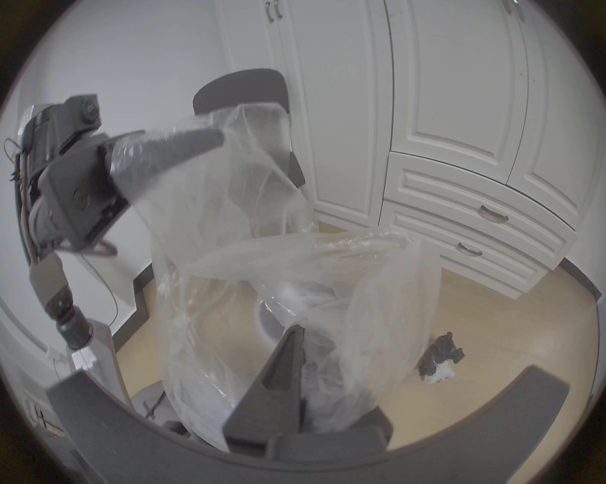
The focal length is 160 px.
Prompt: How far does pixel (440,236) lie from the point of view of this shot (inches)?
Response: 20.6 in

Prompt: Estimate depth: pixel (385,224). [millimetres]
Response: 670 mm

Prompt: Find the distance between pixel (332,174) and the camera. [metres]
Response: 0.684 m

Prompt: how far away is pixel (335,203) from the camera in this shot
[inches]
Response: 31.0 in

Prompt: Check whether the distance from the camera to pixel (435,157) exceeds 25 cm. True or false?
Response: true

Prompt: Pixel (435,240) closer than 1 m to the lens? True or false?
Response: true

